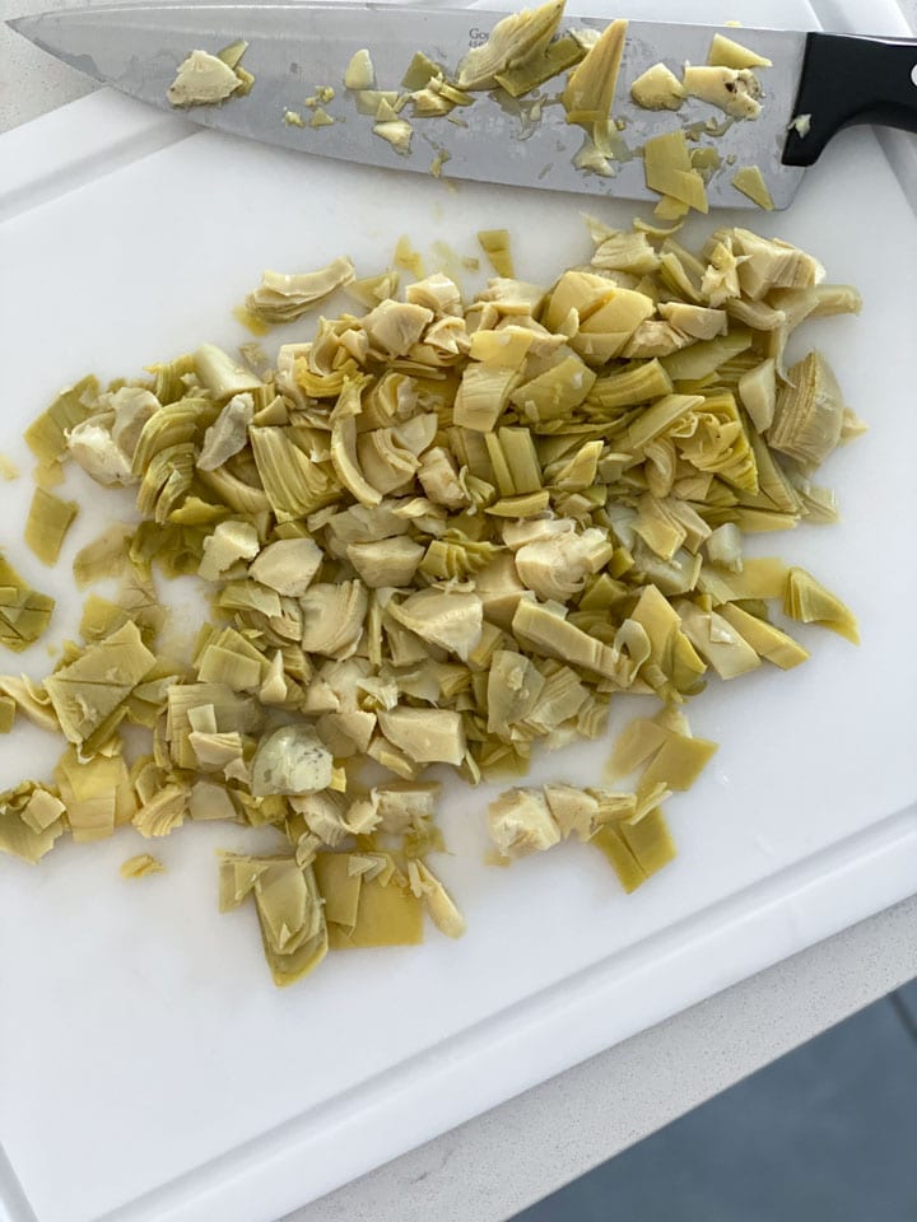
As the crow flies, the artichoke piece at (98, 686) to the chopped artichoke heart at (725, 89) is 8 inches.
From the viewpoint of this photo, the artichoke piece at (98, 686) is 16 inches away.
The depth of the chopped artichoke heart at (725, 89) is 16 inches.
